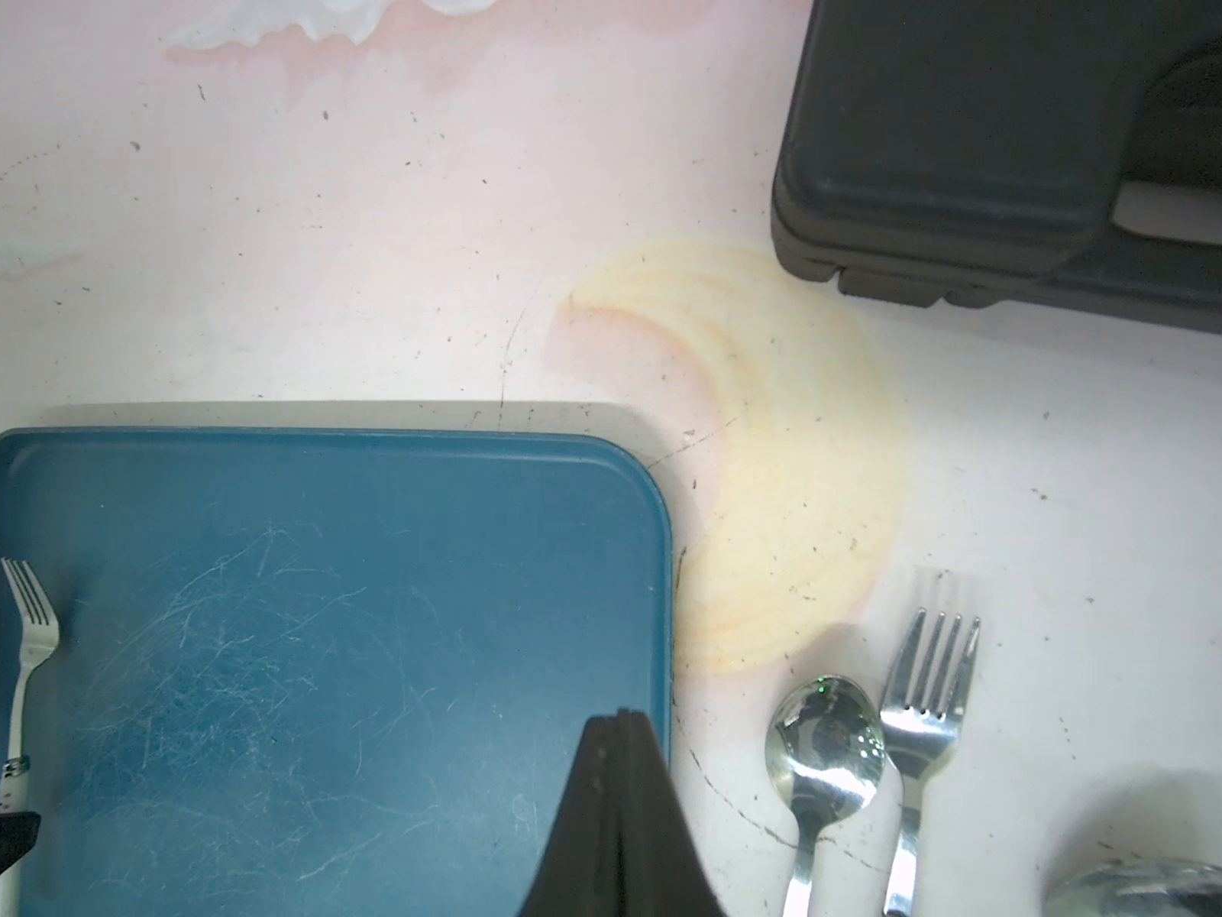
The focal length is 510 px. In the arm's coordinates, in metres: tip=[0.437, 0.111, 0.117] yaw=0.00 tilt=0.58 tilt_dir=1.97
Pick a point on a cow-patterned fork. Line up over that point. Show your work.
Cow-patterned fork: pixel (926, 700)
Spot straight below the gripper: (680, 617)
Offset right in the picture: about 0.081 m
Offset up in the picture: about -0.019 m
Picture right, in the arm's axes = (cos(yaw), sin(yaw)) = (cos(0.00), sin(0.00)) = (1.000, 0.000)
Picture up, in the arm's axes = (-sin(yaw), cos(yaw)) = (0.000, 1.000)
Move = offset right * picture right + offset up * picture up = 0.081 * (1.000, 0.000) + (-0.019) * (0.000, 1.000) = (0.081, -0.019) m
New position = tip + move = (0.437, 0.111) + (0.081, -0.019) = (0.518, 0.092) m
Distance to move = sqrt(0.081^2 + (-0.019)^2) = 0.083 m
Lined up before the move (within 0.02 m)? 0.083 >= 0.02, so no
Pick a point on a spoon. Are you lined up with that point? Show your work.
Spoon: pixel (825, 747)
Spot straight below the gripper: (680, 617)
Offset right in the picture: about 0.048 m
Offset up in the picture: about -0.030 m
Picture right, in the arm's axes = (cos(yaw), sin(yaw)) = (cos(0.00), sin(0.00)) = (1.000, 0.000)
Picture up, in the arm's axes = (-sin(yaw), cos(yaw)) = (0.000, 1.000)
Move = offset right * picture right + offset up * picture up = 0.048 * (1.000, 0.000) + (-0.030) * (0.000, 1.000) = (0.048, -0.030) m
New position = tip + move = (0.437, 0.111) + (0.048, -0.030) = (0.485, 0.081) m
Distance to move = sqrt(0.048^2 + (-0.030)^2) = 0.057 m
Lined up (within 0.02 m)? 0.057 >= 0.02, so no
